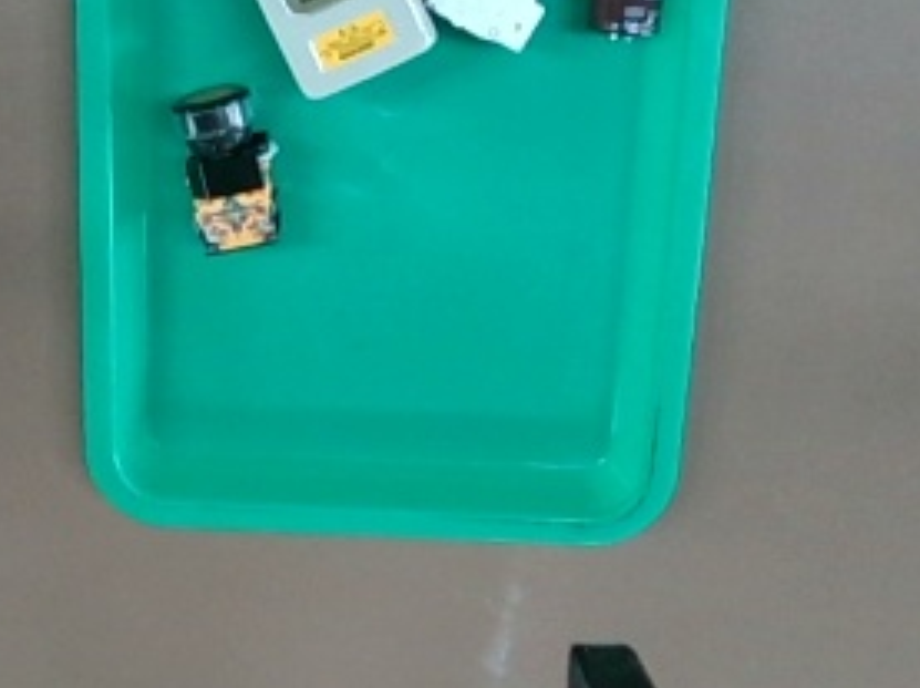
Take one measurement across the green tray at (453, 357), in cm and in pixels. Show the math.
Physical size ≈ 26.1 cm
Edges: (80, 143), (707, 160)
Apparent size = √((707 - 80)² + (160 - 143)²) = 627 px
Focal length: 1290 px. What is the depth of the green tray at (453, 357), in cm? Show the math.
Distance = focal length · physical size / apparent size = 1290 · 26.1 / 627 = 53.7 cm
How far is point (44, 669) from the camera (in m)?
0.642
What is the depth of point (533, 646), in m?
0.621
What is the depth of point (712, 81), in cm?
52.2
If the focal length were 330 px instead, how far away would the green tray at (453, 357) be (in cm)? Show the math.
Distance = focal length · physical size / apparent size = 330 · 26.1 / 627 = 13.7 cm
